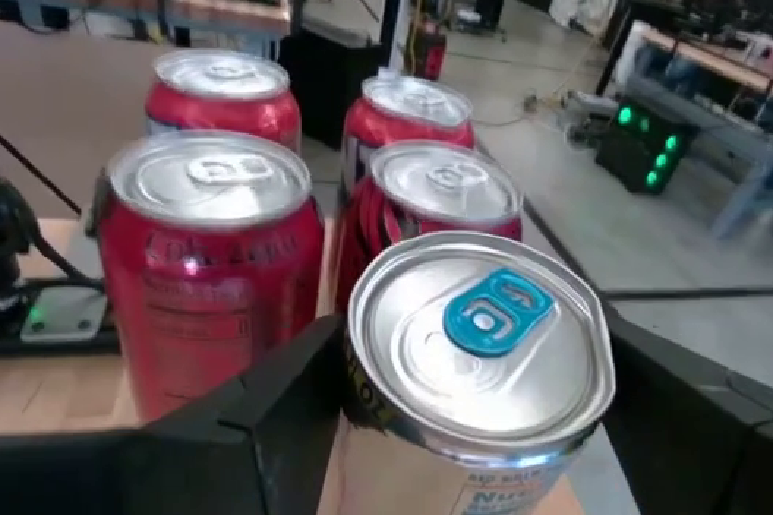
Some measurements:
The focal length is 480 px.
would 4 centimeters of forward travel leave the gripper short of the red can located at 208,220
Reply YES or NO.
NO
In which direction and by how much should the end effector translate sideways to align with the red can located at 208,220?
Left by 6.3 centimeters
